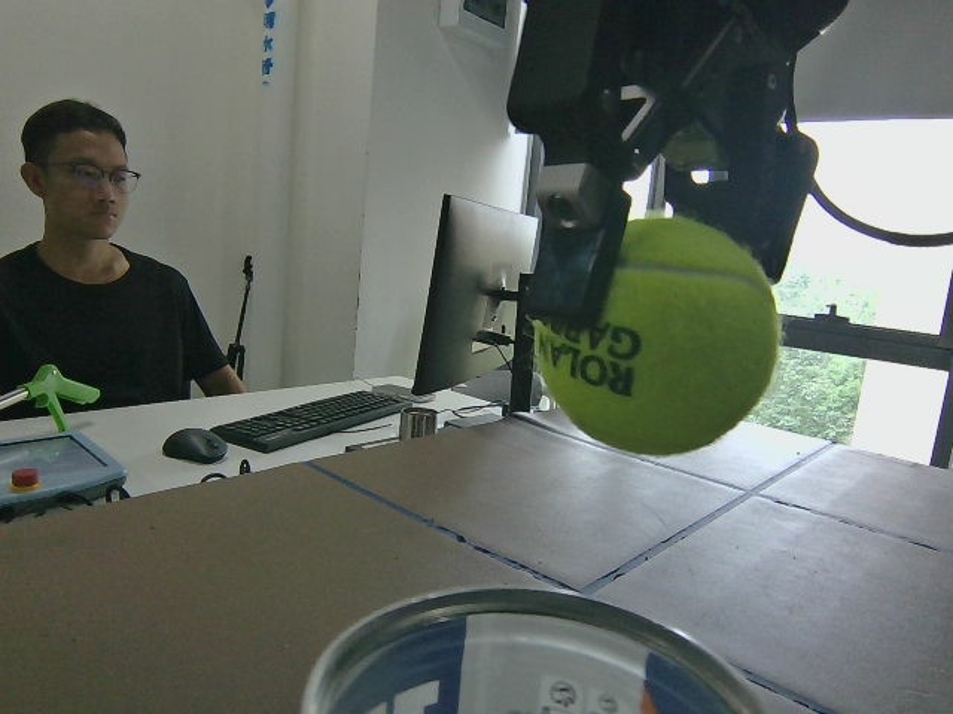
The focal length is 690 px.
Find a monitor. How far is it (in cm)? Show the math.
Position in the image: (484, 249)
Edges: (463, 382), (491, 208)
Span in the image = sqrt((491 - 463)^2 + (382 - 208)^2) = 176 px
True span ≈ 31.2 cm
Distance from the camera = focal length * true span / span in the image = 690 * 31.2 / 176 = 122.3 cm
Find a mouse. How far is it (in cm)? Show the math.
Position in the image: (189, 445)
Edges: (165, 439), (225, 450)
Span in the image = sqrt((225 - 165)^2 + (450 - 439)^2) = 61 px
True span ≈ 9.4 cm
Distance from the camera = focal length * true span / span in the image = 690 * 9.4 / 61 = 106.3 cm
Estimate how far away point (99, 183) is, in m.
1.36
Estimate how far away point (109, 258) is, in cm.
147.9
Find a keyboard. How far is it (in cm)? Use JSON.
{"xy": [270, 432], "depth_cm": 122.6}
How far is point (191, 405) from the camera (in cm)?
141.9
